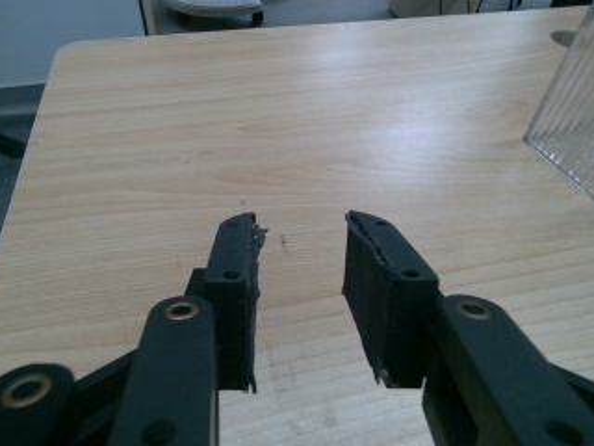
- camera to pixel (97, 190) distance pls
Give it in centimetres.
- ~25.5 cm
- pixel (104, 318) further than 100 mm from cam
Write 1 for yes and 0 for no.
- 1
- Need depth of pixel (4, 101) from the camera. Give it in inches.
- ~49.4 in
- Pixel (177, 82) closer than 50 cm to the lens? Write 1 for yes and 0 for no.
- 1
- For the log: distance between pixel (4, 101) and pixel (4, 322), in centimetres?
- ~143.1 cm
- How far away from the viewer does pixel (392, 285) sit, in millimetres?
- ~76 mm
